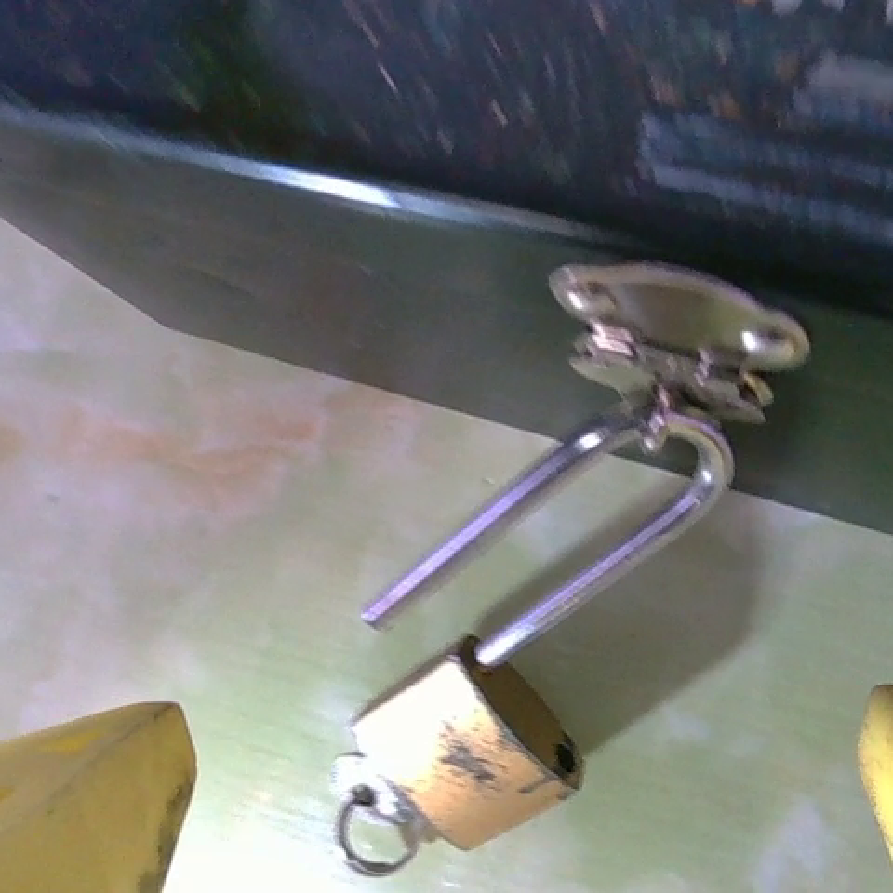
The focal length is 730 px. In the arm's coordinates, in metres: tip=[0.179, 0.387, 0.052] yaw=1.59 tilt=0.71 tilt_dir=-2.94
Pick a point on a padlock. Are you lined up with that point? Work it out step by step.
Padlock: pixel (462, 758)
Where the gripper would land if lowered vertically: (552, 709)
Offset right in the image ≈ -0.013 m
Offset up in the image ≈ -0.006 m
Image right, in the arm's axes = (cos(yaw), sin(yaw)) = (cos(1.59), sin(1.59)) = (-0.019, 1.000)
Image up, in the arm's axes = (-sin(yaw), cos(yaw)) = (-1.000, -0.019)
Move = offset right * image right + offset up * image up = -0.013 * (-0.019, 1.000) + (-0.006) * (-1.000, -0.019) = (0.006, -0.013) m
Target = tip + move = (0.179, 0.387) + (0.006, -0.013) = (0.185, 0.374) m
Length of the move = sqrt(0.006^2 + (-0.013)^2) = 0.014 m
Lined up (within 0.02 m)? 0.014 < 0.02, so yes
